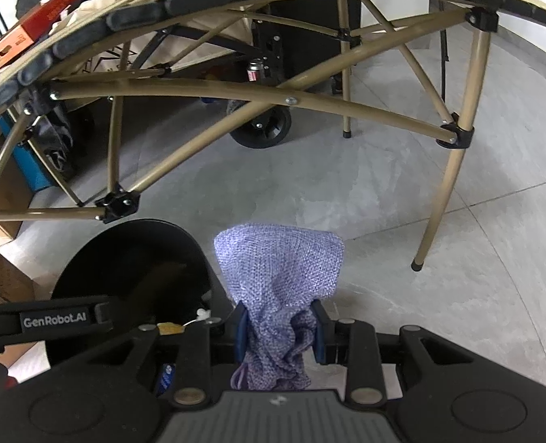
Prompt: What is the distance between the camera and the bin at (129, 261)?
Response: 0.373 m.

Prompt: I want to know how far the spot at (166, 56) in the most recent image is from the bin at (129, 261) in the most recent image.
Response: 0.529 m.

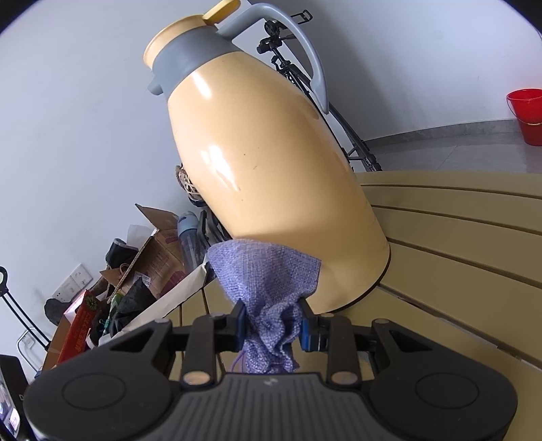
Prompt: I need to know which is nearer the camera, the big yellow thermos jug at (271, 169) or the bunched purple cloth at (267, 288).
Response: The bunched purple cloth.

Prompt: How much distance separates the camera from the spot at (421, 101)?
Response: 1.592 m.

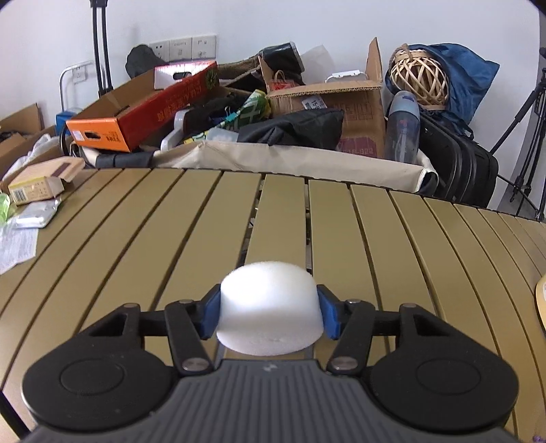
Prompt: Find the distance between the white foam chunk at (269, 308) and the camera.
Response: 0.118 m.

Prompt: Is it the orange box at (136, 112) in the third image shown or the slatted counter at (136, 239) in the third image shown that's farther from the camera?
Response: The orange box.

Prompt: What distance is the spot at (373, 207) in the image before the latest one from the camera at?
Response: 0.354 m.

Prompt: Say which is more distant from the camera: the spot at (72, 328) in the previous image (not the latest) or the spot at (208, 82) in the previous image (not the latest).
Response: The spot at (72, 328) in the previous image (not the latest).

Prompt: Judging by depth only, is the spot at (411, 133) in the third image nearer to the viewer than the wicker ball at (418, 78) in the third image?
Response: Yes.

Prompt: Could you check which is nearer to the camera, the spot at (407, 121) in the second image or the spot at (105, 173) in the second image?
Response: The spot at (105, 173) in the second image.

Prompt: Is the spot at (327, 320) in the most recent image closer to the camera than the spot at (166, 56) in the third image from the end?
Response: Yes.

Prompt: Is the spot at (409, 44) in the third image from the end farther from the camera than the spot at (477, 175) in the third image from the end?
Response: Yes.

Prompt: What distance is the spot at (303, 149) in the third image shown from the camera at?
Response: 0.380 m.

